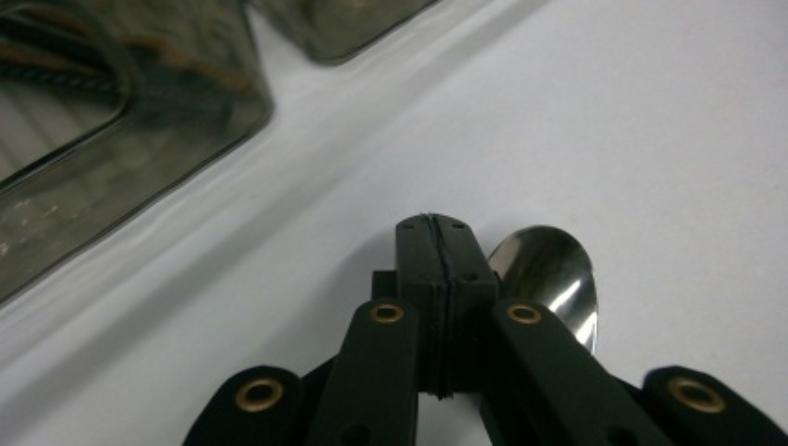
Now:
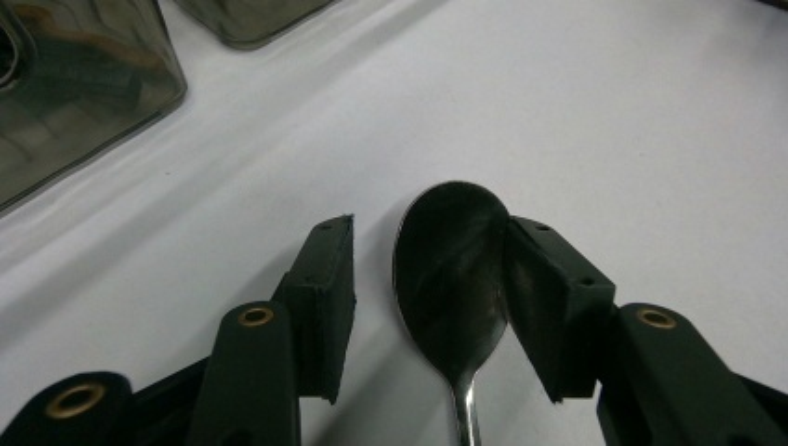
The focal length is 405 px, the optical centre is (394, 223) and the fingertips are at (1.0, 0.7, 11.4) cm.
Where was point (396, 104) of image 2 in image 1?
[486, 125]
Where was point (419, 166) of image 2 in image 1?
[509, 196]
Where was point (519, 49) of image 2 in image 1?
[627, 58]
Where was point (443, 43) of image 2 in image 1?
[539, 54]
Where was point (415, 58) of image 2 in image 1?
[508, 72]
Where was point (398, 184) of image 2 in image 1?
[486, 215]
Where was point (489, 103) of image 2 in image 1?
[590, 123]
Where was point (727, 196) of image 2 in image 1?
out of view
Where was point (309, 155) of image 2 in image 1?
[392, 180]
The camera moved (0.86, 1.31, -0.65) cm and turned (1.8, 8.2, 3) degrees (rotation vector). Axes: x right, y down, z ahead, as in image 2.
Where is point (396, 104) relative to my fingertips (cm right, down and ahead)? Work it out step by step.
In image 1: (486, 125)
Lens distortion: small
Without the rotation = (486, 125) rotated by (-1.8, -8.2, -3) degrees = (421, 137)
Parallax in y = 137 − 104 = 33 px
Pixels from centre = 137 − 223 = -86 px
Depth = (focal length × move down − pixels from centre × move ahead) ÷ parallax = (405 × 1.31 − (-86) × (-0.65)) ÷ 33 = (530.55 − 55.9) ÷ 33 = 474.65 ÷ 33 = 14.4 cm
Right of the camera = (x − centre x) × depth ÷ focal length = (396 − 394) × 14.4 ÷ 405 = 0.1 cm
Down from the camera = (y − centre y) × depth ÷ focal length = (104 − 223) × 14.4 ÷ 405 = -4.2 cm
Offset = (right, down, depth) − fingertips = (0.1, -4.2, 14.4) − (1.0, 0.7, 11.4) = (-0.9, -4.9, 3.0) cm
Between the fingers? no
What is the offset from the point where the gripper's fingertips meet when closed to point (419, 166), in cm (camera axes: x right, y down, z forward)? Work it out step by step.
In image 1: (509, 196)
Lens distortion: small
Without the rotation = (509, 196) rotated by (-1.8, -8.2, -3) degrees = (447, 205)
Parallax in y = 205 − 166 = 39 px
Pixels from centre = 205 − 223 = -18 px
Depth = (focal length × move down − pixels from centre × move ahead) ÷ parallax = (405 × 1.31 − (-18) × (-0.65)) ÷ 39 = (530.55 − 11.7) ÷ 39 = 518.85 ÷ 39 = 13.3 cm
Right of the camera = (x − centre x) × depth ÷ focal length = (419 − 394) × 13.3 ÷ 405 = 0.8 cm
Down from the camera = (y − centre y) × depth ÷ focal length = (166 − 223) × 13.3 ÷ 405 = -1.9 cm
Offset = (right, down, depth) − fingertips = (0.8, -1.9, 13.3) − (1.0, 0.7, 11.4) = (-0.2, -2.6, 1.9) cm
Between the fingers? no
